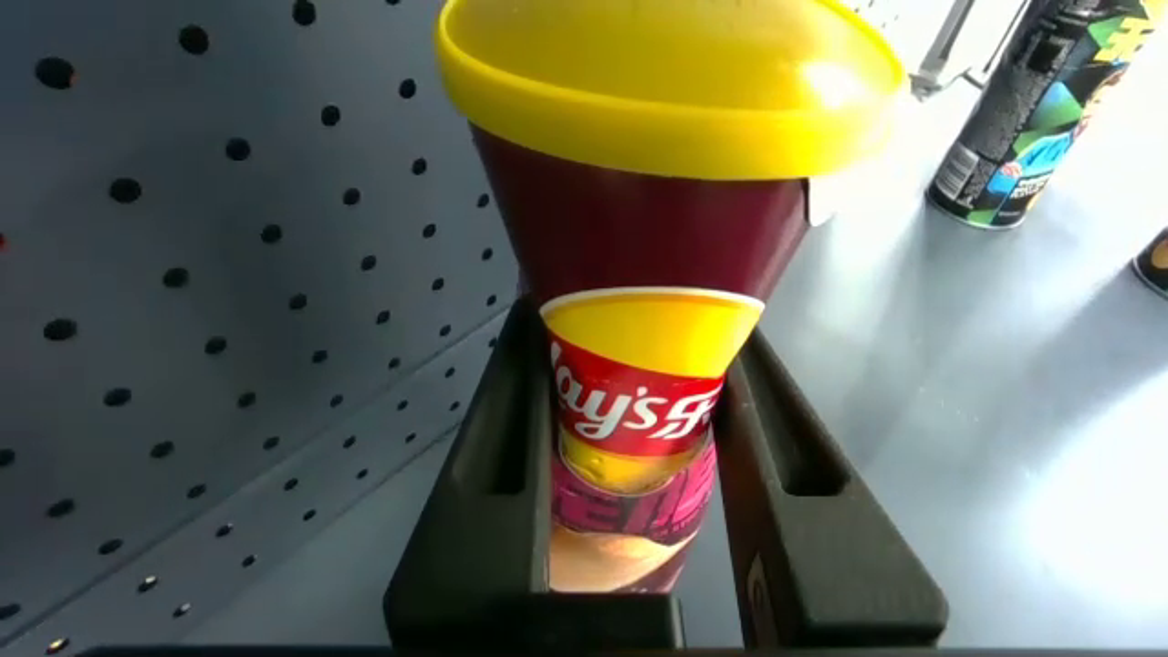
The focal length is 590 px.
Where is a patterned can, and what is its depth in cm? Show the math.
Position in the image: (1081, 37)
Endpoints: (999, 69), (1086, 127)
Apparent size = √((1086 − 999)² + (127 − 69)²) = 105 px
True size ≈ 6.2 cm
Depth = focal length × true size ÷ apparent size = 590 × 6.2 ÷ 105 = 34.8 cm
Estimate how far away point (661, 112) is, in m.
0.06
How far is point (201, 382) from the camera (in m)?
0.18
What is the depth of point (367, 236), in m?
0.20
